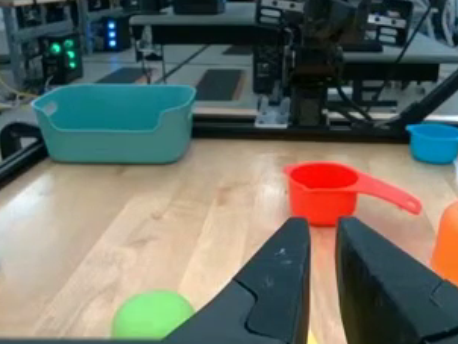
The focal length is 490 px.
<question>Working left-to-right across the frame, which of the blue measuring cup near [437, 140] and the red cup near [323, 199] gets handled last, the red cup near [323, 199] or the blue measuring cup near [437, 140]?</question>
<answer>The blue measuring cup.</answer>
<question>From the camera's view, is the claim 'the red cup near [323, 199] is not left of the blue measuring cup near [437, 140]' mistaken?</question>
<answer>Yes.</answer>
